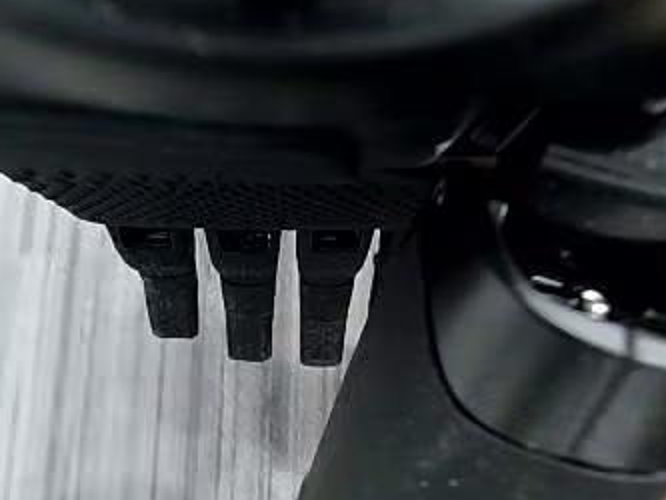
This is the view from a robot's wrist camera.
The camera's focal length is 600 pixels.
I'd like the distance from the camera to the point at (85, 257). That's 61.8 centimeters.
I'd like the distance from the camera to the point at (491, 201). That's 5.9 centimeters.
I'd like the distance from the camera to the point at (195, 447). That's 58.1 centimeters.
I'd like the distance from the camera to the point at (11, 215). That's 61.3 centimeters.
